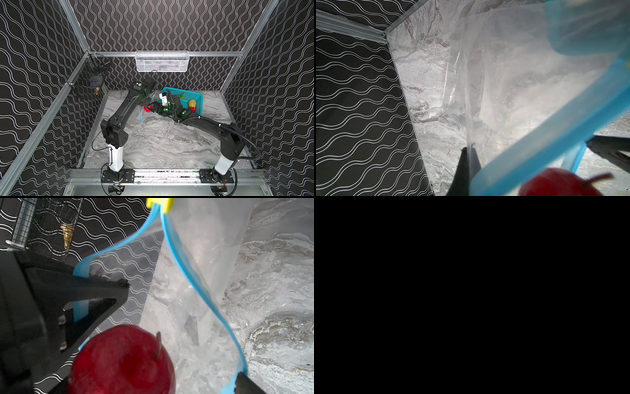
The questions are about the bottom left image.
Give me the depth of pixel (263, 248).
0.291 m

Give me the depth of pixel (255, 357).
0.265 m

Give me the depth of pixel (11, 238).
0.396 m

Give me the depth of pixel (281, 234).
0.272 m

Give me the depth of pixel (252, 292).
0.291 m

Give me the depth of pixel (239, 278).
0.316 m

